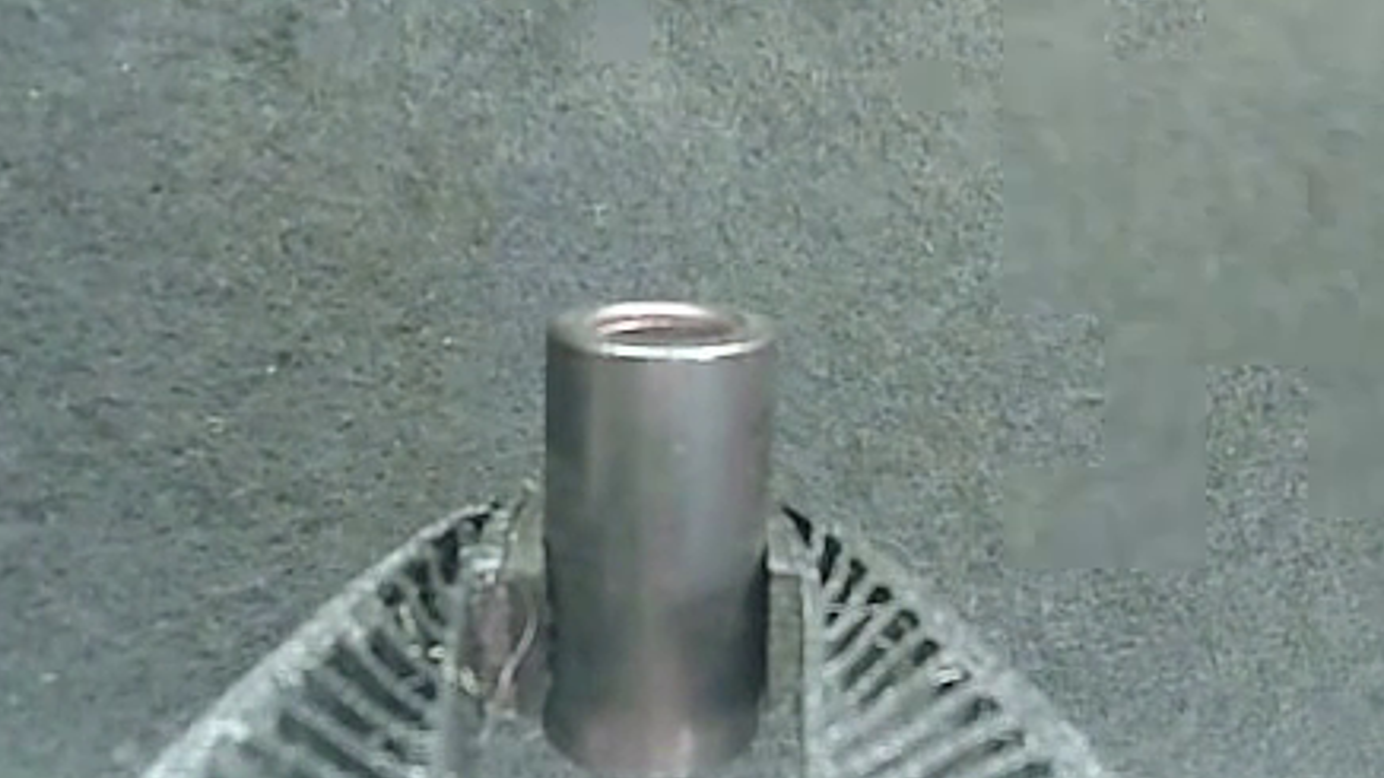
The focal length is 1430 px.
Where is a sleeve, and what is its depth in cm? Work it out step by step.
Position in the image: (655, 525)
Edge pixels: (651, 776), (663, 303)
Apparent size = √((663 − 651)² + (776 − 303)²) = 473 px
Real size ≈ 4.0 cm
Distance from the camera = focal length × real size ÷ apparent size = 1430 × 4.0 ÷ 473 = 12.1 cm
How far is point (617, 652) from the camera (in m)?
0.120
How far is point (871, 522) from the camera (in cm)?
16.9
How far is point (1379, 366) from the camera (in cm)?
19.7
